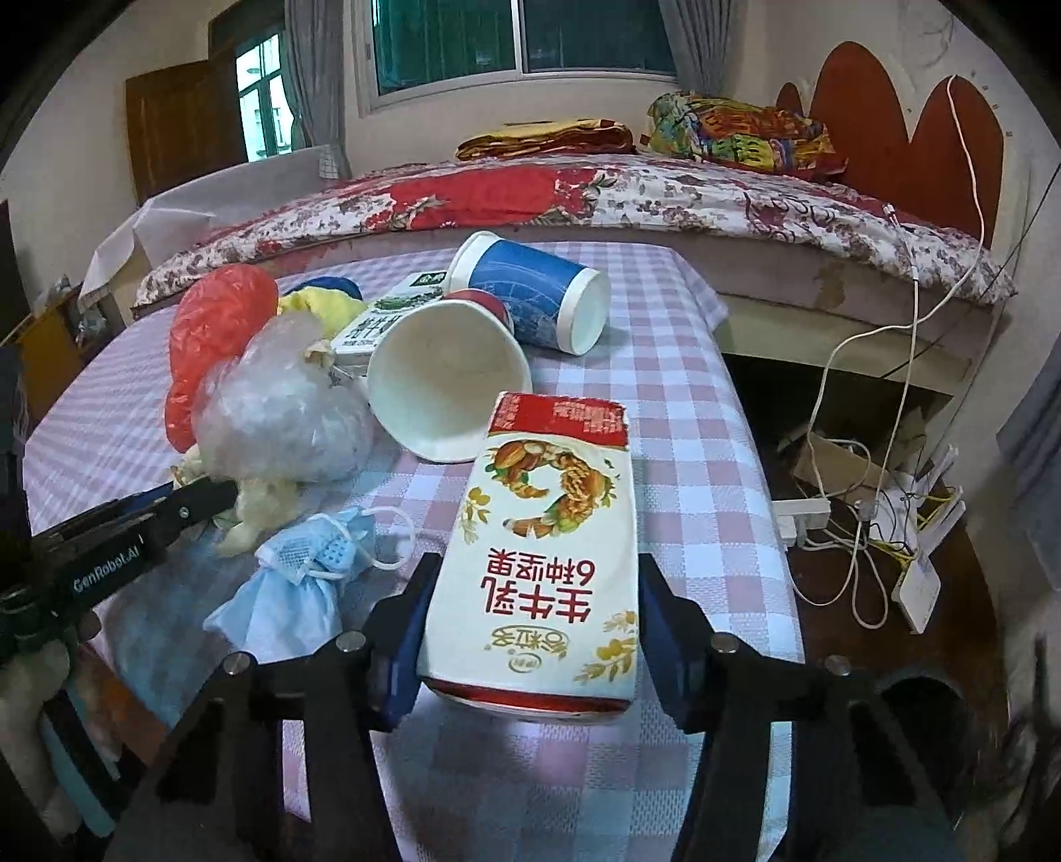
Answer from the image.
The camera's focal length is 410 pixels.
**Question:** Suppose the white cup seen at (443, 363) were placed in the blue face mask seen at (282, 615)'s spot. Would it appear larger in the camera image than it does now? Answer in JSON.
**Answer:** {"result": "yes"}

**Question:** If the blue face mask seen at (282, 615) and the white cup seen at (443, 363) were packed into a tray keeping their left-to-right order from the photo, which end would the blue face mask seen at (282, 615) go in, left or right? Answer in JSON.
**Answer:** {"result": "left"}

**Question:** Suppose the blue face mask seen at (282, 615) and the white cup seen at (443, 363) were shifted, keeping their distances from the camera, so it looked straight through both. Which would be at the back, the blue face mask seen at (282, 615) or the white cup seen at (443, 363)? Answer in JSON.
**Answer:** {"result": "the white cup"}

**Question:** To push the blue face mask seen at (282, 615) toward the white cup seen at (443, 363), should I put my hand on the right or left side of the blue face mask seen at (282, 615), as seen from the camera? Answer in JSON.
**Answer:** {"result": "left"}

